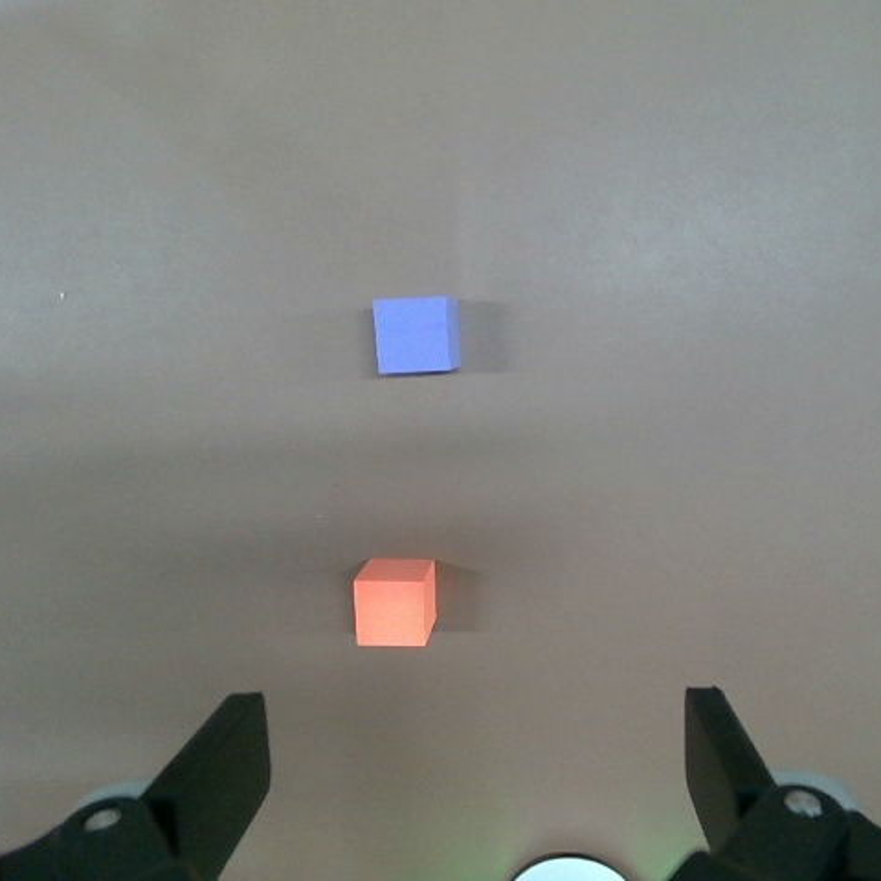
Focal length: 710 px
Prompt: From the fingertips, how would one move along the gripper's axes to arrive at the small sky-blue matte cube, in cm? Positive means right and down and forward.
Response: (-7.3, -10.6, 42.6)

